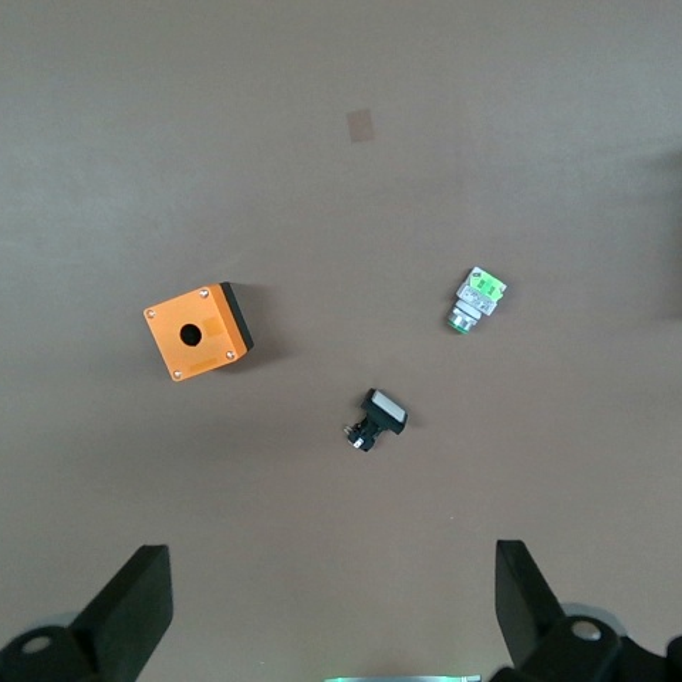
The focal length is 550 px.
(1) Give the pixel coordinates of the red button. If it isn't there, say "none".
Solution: none
